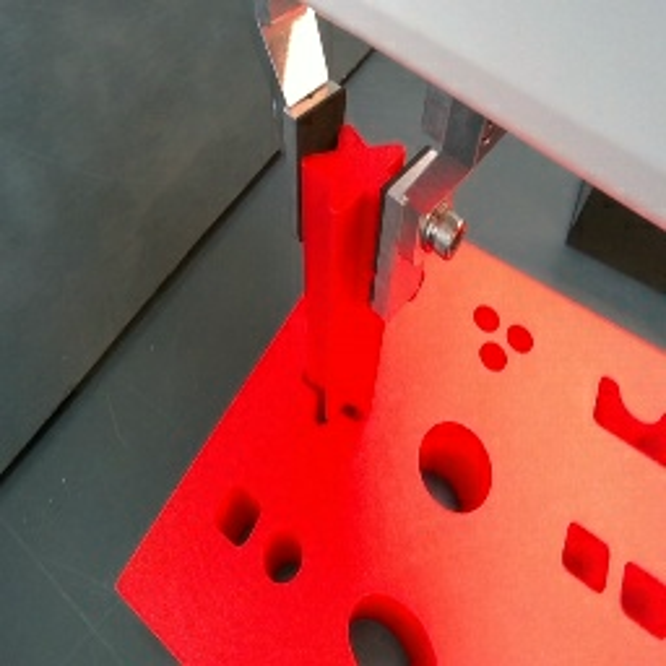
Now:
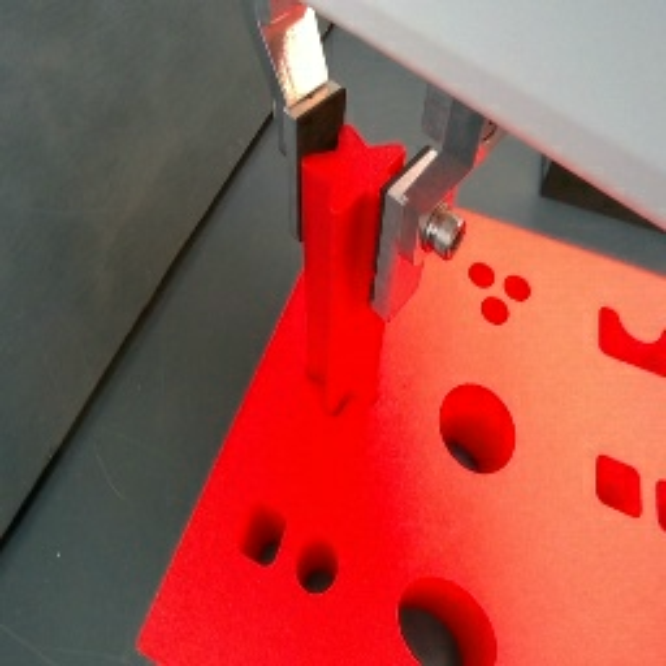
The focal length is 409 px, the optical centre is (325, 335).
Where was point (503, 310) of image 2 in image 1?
[502, 358]
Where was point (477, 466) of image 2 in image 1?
[457, 502]
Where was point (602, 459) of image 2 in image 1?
[574, 527]
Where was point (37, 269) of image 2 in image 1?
[77, 225]
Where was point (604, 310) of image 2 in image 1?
[605, 380]
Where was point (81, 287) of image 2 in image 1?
[114, 249]
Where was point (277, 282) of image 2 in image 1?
[294, 280]
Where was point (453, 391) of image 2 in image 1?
[439, 426]
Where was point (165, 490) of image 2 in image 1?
[164, 452]
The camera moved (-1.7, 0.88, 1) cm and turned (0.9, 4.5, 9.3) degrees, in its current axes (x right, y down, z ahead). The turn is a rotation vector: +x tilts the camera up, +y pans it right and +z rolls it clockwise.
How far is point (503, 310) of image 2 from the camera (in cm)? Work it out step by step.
Same point in image 1: (502, 358)
Lens distortion: small
Corrected for the turn = (502, 358) rotated by (-0.9, -4.5, -9.3) degrees = (467, 338)
Shift in x = 467 - 503 = -36 px
Pixels from centre = 467 - 325 = 142 px
Depth = (focal length * move right - pixels from centre * move ahead) / shift = (409 * (-1.7) - 142 * 1) / (-36) = (-695.3 - 142) / (-36) = -837.3 / (-36) = 23.3 cm
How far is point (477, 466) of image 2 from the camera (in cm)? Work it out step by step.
Same point in image 1: (457, 502)
Lens distortion: small, but non-square pixels can throw off triangulation
Depth: about 22.9 cm
